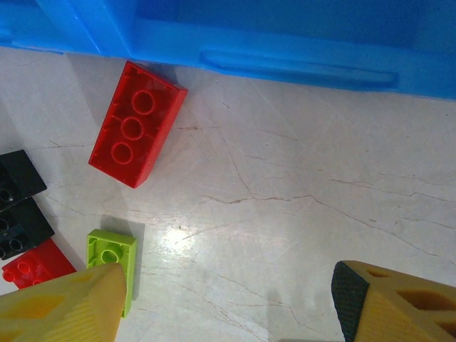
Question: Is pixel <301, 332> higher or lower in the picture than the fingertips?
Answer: Pixel <301, 332> is lower in the picture.

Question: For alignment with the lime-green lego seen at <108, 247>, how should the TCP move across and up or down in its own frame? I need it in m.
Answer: Aligning the claw with the lime-green lego seen at <108, 247> in the gripper's frame takes 0.082 m to the left and 0.060 m down.

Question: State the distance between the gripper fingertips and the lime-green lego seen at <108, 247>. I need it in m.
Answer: Measured from the fingertips, the lime-green lego seen at <108, 247> is 0.131 m away.

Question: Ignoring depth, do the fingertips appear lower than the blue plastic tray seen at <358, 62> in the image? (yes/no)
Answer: Yes.

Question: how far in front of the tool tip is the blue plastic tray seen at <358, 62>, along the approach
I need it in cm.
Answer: Measured along the approach axis, the fingertips are short of the blue plastic tray seen at <358, 62> by 4.2 cm.

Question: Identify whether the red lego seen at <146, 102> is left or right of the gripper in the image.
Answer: The red lego seen at <146, 102> is positioned to the gripper's left.

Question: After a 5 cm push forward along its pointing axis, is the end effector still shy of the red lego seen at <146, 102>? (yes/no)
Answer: yes

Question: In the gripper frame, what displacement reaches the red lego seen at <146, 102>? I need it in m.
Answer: The hand-frame displacement from the fingertips to the red lego seen at <146, 102> is 0.045 m to the left, 0.038 m up and 0.088 m forward.

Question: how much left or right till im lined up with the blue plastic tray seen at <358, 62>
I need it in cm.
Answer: Lining my fingers up with the blue plastic tray seen at <358, 62> takes a sideways move of 4.7 cm to the right.

